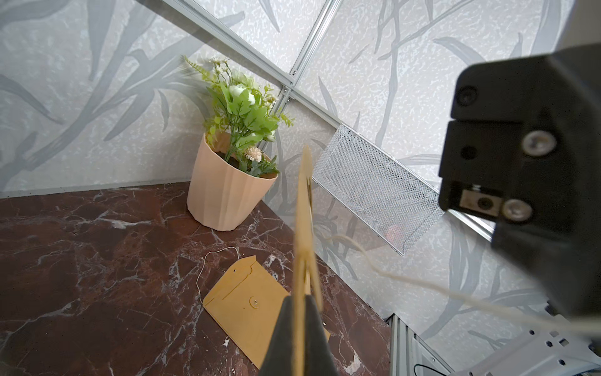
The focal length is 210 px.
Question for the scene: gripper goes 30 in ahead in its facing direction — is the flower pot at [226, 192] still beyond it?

no

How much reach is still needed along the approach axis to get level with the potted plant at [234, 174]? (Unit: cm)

roughly 35.2 cm

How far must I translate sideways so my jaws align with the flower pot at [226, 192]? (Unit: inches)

left 6.4 in

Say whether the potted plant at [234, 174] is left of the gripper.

yes

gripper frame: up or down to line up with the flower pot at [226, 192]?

down

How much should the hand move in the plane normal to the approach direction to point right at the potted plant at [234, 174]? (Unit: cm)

left 13.8 cm; down 9.3 cm

